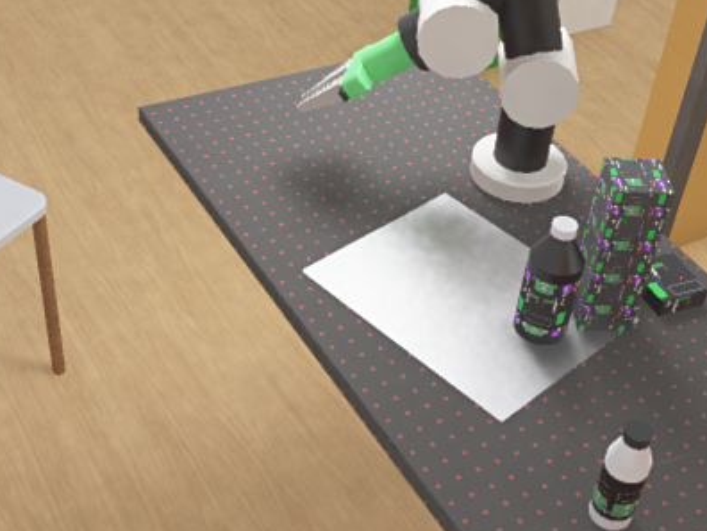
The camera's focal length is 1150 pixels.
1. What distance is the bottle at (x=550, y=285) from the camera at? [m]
1.38 m
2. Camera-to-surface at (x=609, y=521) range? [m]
1.22 m
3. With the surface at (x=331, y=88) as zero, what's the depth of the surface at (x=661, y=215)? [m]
-0.26 m
